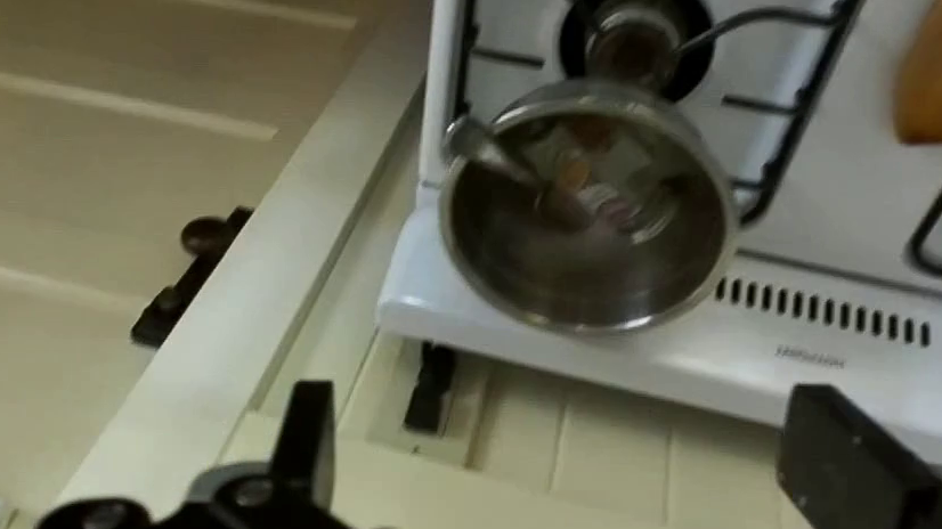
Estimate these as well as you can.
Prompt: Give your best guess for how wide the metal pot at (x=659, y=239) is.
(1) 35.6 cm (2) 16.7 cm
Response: (2)

